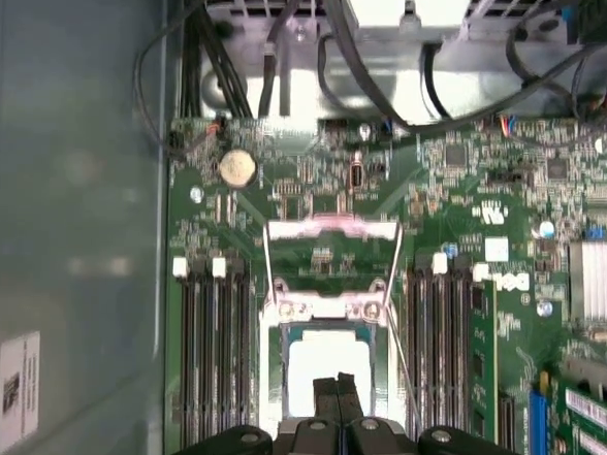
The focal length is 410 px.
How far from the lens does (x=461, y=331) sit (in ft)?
0.723

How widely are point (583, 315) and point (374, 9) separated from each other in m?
0.189

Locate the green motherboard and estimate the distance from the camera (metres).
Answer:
(469, 181), 0.229 metres

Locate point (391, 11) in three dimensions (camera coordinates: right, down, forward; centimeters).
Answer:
(3.3, -8.1, 15.1)

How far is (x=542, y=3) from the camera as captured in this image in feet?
0.733

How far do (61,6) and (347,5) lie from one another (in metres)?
0.099

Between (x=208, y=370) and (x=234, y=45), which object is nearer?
(x=208, y=370)

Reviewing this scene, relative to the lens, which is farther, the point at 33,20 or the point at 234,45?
the point at 234,45

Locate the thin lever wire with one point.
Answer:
(401,355)

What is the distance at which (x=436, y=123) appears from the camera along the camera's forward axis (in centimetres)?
22.1

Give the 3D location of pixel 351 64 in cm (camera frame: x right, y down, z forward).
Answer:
(2.0, -6.9, 17.1)

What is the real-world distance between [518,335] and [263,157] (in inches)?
6.85

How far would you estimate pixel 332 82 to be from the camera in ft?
0.811

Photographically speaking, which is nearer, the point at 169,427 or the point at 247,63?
the point at 169,427

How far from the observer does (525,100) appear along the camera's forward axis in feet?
0.794

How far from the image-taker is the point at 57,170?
135mm

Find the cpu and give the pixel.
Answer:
(329,370)

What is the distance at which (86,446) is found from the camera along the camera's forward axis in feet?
0.504

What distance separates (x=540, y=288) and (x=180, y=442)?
21.6 cm

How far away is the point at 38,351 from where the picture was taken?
12.7cm
